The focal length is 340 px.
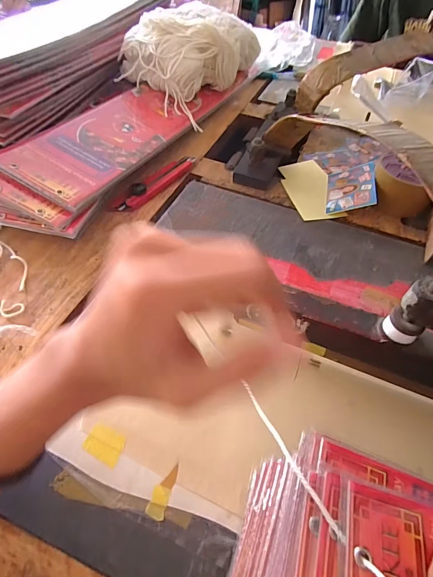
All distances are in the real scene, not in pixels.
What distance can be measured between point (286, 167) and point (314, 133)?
12.5 cm

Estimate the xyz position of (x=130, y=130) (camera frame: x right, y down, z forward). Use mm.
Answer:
(-116, -213, 462)

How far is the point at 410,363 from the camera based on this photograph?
0.796 ft

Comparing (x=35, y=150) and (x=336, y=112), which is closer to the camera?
(x=35, y=150)

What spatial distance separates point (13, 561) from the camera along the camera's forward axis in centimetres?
21.5

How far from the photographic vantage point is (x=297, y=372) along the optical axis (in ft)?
0.96

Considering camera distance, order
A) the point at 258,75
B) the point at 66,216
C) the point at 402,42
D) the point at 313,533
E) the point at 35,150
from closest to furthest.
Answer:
the point at 313,533, the point at 66,216, the point at 35,150, the point at 402,42, the point at 258,75

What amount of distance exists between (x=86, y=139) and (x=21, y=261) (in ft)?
0.58

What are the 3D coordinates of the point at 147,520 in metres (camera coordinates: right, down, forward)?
(-0.045, 0.153, 0.229)

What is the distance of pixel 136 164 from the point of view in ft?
1.40

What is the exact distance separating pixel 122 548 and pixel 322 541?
13.1 cm

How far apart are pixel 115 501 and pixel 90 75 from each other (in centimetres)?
55.4

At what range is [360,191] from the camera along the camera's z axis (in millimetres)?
436

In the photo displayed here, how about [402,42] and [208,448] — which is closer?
[208,448]

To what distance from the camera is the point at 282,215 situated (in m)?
0.44

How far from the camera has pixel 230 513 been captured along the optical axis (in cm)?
23.3

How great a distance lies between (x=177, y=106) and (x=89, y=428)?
466 mm

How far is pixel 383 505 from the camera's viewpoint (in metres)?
0.17

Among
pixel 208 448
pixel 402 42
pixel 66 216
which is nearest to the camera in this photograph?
pixel 208 448

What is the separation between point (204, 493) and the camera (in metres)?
0.24

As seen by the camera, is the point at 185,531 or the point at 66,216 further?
the point at 66,216

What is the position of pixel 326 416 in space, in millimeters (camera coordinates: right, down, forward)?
(89, 103, 278)
